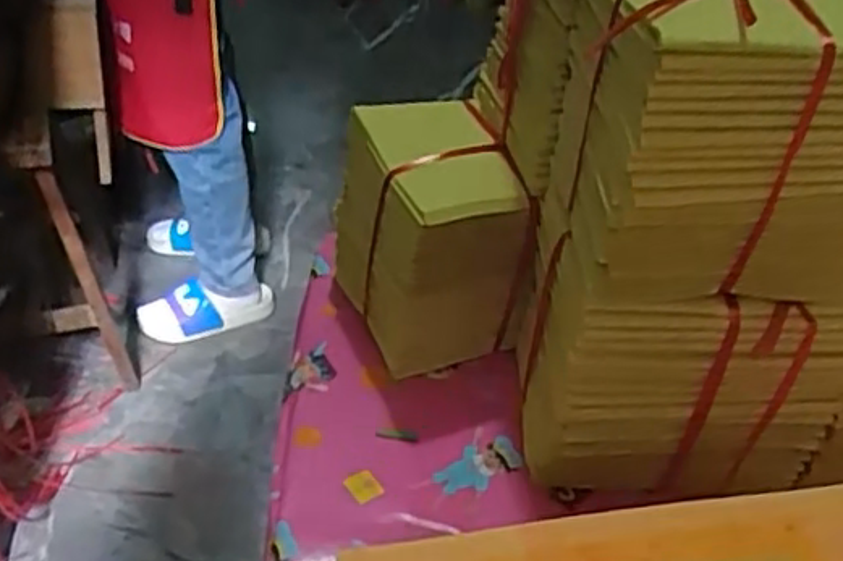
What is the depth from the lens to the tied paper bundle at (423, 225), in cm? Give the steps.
Edge pixels: (433, 101), (433, 372)
Actual span across the view: about 18.4 cm
Span in the image = 372 - 101 = 271 px
Focal length: about 940 px
Distance from the camera = focal length * actual span / span in the image = 940 * 18.4 / 271 = 63.8 cm
